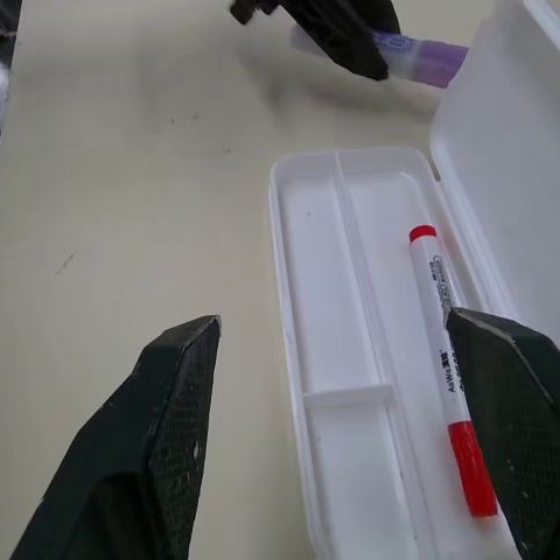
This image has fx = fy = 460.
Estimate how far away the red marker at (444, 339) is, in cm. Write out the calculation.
Physical span ≈ 12.3 cm
Endpoints: (420, 227), (483, 516)
Span in pixels = √((483 − 420)² + (516 − 227)²) = 296 px
Distance from the camera = focal length × physical span ÷ span in pixels = 460 × 12.3 ÷ 296 = 19.1 cm
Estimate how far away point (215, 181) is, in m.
0.248
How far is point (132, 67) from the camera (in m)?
0.305
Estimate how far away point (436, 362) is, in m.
0.187
